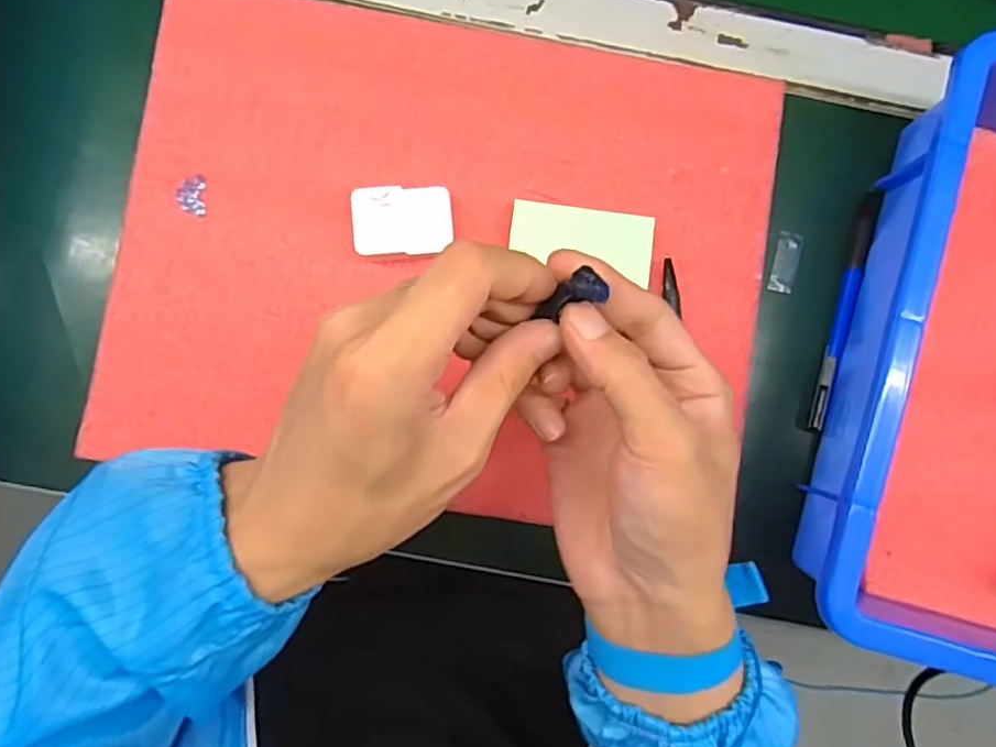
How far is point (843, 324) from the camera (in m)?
0.374
